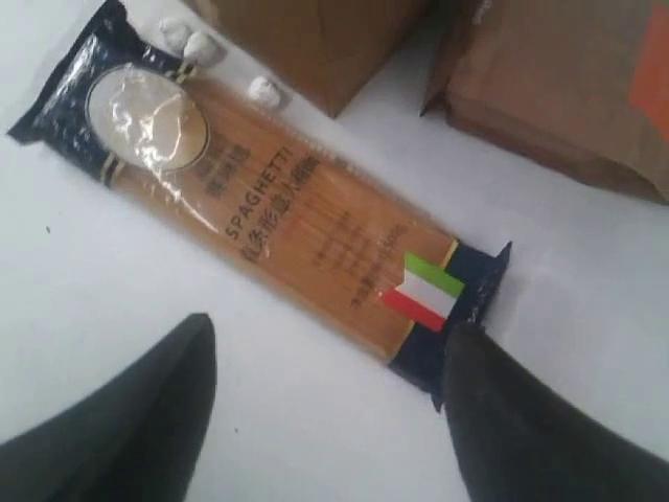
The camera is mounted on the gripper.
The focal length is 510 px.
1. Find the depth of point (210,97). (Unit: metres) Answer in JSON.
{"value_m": 0.317}
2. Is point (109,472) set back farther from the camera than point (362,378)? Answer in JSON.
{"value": false}
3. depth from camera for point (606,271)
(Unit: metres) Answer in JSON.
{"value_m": 0.301}
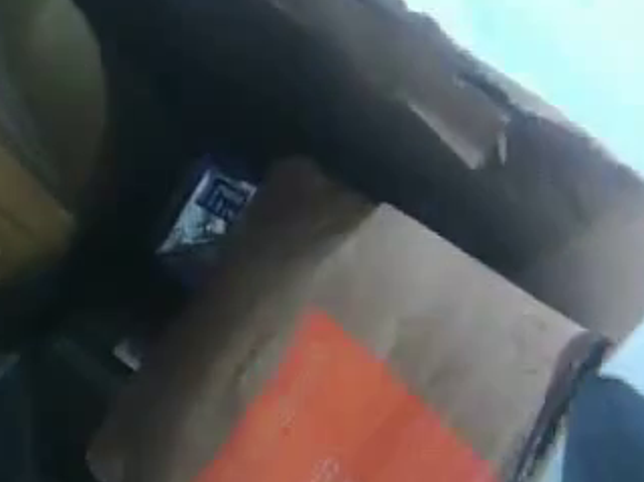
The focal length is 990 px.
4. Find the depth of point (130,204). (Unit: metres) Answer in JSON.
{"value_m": 0.326}
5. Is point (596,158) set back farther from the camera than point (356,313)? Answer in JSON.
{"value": false}
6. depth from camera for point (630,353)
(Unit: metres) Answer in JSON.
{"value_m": 0.427}
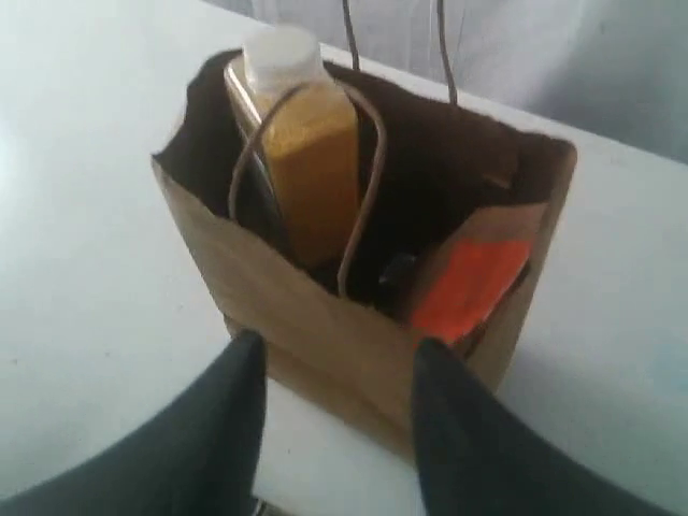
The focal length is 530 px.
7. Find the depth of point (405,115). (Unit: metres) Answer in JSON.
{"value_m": 0.332}
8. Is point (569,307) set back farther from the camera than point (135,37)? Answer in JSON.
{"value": false}
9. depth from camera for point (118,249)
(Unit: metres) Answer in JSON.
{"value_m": 0.583}
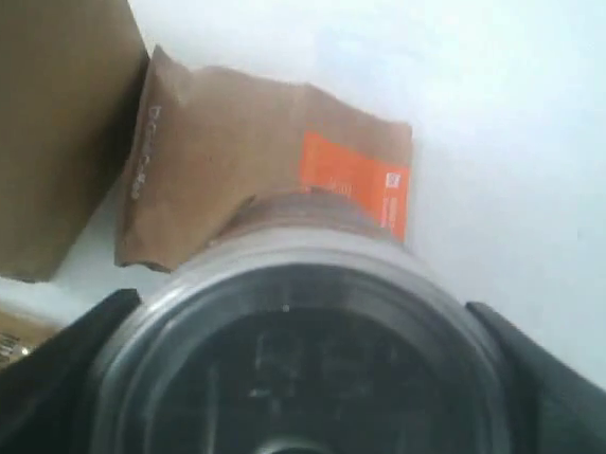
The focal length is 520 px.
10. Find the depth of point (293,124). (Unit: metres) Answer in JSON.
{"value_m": 0.302}
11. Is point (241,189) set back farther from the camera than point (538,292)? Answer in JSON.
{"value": false}
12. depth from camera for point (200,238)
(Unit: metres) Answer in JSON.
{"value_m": 0.284}
